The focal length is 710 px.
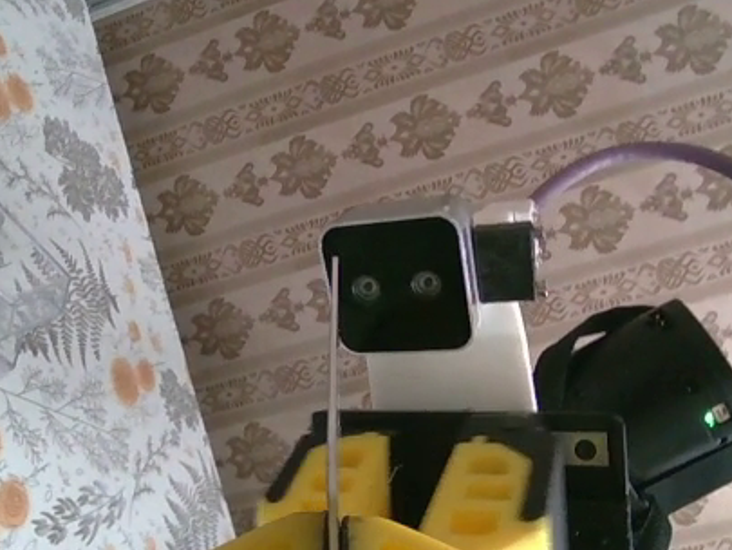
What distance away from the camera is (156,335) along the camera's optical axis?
644mm

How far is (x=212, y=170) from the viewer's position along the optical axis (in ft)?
2.505

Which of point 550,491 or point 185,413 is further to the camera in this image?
point 185,413

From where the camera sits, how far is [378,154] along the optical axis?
73.8 centimetres

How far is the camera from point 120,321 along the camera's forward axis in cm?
58.1

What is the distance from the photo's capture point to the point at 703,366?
0.251 m

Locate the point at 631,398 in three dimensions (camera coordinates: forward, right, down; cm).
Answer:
(25.6, 9.5, 4.4)

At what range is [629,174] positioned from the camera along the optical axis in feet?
2.279

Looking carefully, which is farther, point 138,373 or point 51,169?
point 138,373

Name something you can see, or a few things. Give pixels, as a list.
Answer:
- thin credit card (333, 384)

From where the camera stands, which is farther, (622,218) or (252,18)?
(252,18)

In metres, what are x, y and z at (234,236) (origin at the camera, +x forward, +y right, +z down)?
(0.760, -0.144, -0.042)

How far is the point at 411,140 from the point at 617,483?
571 mm

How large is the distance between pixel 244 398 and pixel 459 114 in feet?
1.229

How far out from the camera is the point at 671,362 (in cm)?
25.4

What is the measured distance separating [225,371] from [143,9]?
41.2cm

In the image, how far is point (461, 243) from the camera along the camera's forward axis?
0.193 metres

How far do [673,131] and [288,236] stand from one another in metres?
0.393
